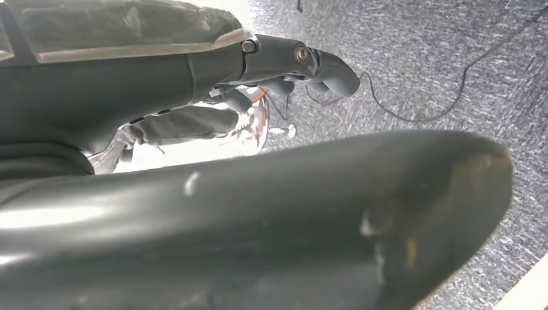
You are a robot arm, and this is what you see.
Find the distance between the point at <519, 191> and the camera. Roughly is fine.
417 millimeters
